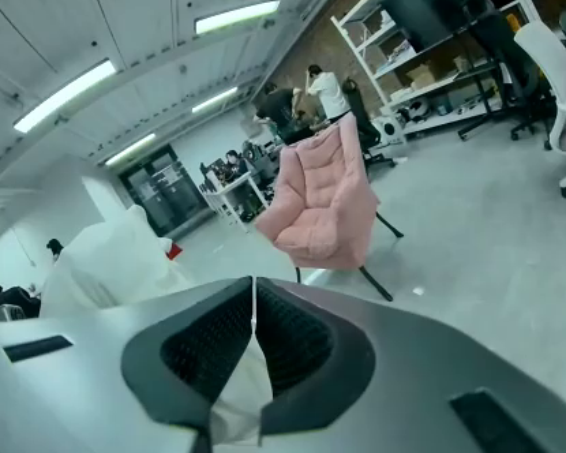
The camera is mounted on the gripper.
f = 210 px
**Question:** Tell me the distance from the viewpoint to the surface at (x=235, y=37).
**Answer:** approximately 2.242 meters

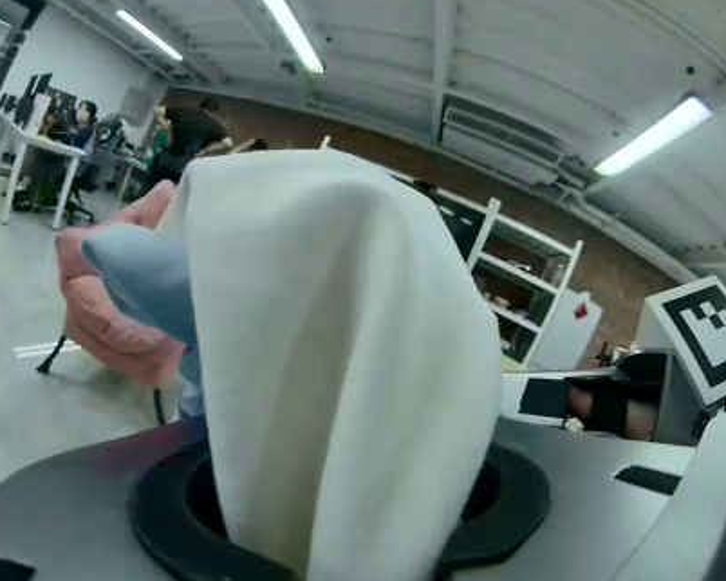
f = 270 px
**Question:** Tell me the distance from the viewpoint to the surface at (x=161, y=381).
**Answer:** approximately 0.785 meters

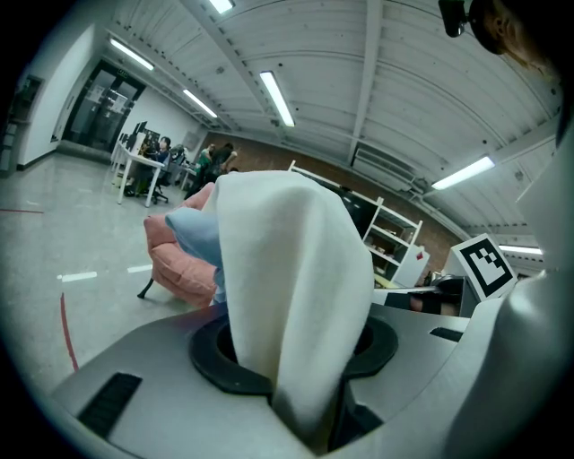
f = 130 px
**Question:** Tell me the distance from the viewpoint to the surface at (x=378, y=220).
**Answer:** approximately 2.837 meters

